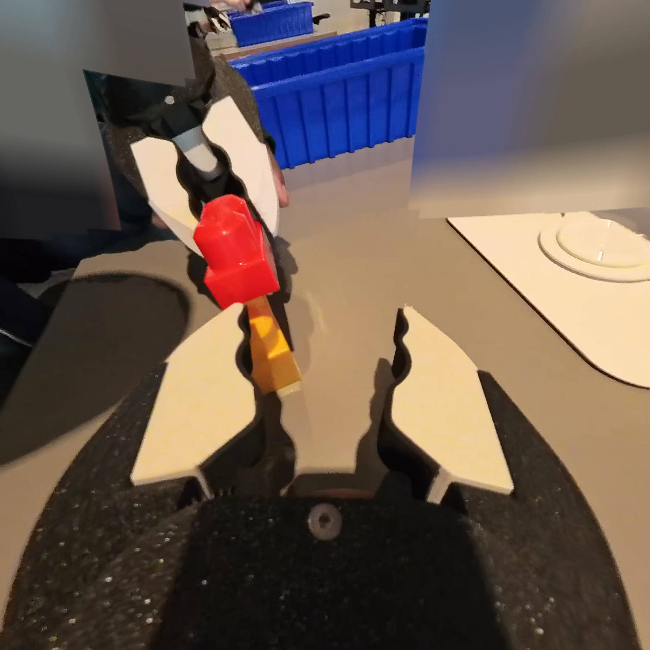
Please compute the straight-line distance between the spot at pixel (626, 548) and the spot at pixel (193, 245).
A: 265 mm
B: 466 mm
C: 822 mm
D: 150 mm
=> A
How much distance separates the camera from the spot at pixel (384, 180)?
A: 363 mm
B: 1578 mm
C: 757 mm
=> A
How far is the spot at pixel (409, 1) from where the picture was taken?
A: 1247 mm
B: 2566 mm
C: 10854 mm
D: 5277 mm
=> B
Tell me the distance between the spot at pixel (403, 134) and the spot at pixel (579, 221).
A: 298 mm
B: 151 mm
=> A
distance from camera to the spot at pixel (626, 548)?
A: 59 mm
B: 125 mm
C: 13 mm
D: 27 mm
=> B
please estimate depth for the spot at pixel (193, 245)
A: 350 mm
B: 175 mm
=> B
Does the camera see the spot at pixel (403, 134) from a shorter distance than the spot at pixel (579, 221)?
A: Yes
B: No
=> B
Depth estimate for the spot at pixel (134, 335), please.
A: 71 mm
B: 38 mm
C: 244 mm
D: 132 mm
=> C
